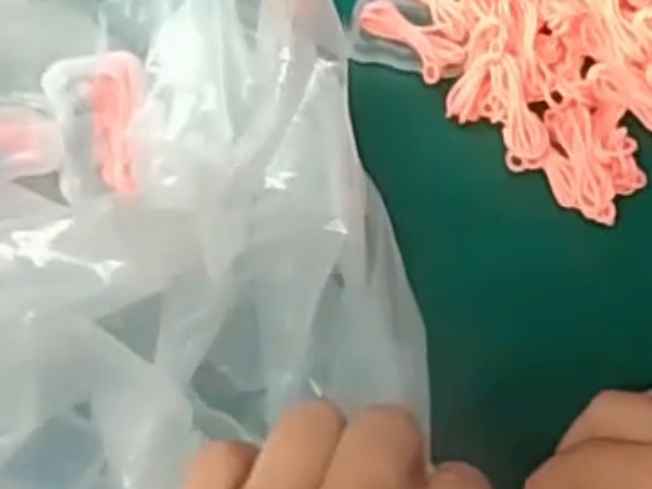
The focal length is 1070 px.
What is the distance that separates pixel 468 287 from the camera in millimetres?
492

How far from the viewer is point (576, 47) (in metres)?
0.456

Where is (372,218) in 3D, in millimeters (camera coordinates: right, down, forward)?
(17, -10, 399)

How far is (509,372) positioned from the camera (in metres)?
0.496

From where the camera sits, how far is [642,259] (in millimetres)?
487

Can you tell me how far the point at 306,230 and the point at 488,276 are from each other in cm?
14.6

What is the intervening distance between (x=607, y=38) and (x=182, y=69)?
7.45 inches

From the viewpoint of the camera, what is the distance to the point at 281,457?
0.881ft

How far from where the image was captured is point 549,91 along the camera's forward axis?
445 mm

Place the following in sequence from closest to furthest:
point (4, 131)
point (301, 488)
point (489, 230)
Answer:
point (301, 488)
point (4, 131)
point (489, 230)

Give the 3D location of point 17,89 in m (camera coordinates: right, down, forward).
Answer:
(-0.118, -0.060, 0.414)

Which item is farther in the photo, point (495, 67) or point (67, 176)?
point (495, 67)

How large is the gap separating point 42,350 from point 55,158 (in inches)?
4.16

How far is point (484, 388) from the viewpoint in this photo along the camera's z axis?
0.496m

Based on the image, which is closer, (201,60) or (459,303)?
(201,60)

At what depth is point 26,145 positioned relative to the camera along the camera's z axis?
0.375m

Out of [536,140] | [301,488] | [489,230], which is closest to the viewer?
[301,488]

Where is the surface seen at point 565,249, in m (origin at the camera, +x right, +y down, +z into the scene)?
(0.111, 0.002, 0.490)

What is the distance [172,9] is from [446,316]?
19.3 centimetres

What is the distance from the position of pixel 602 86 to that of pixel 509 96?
0.045m

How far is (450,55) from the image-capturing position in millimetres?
456

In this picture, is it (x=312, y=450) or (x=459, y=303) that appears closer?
(x=312, y=450)

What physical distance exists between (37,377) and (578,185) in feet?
0.761
